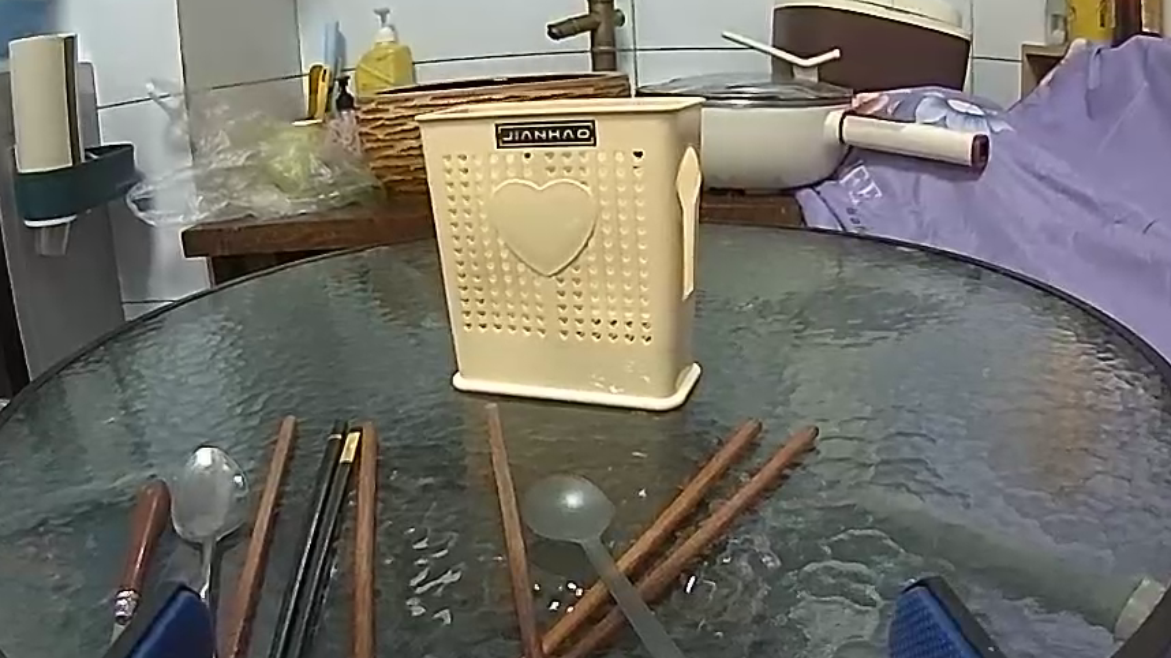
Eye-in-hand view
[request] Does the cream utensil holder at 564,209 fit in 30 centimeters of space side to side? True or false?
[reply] true
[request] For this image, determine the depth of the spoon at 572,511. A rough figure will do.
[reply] It's roughly 33 centimeters from the lens.
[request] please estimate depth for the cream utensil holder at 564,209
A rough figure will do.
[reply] Somewhere near 42 centimeters.
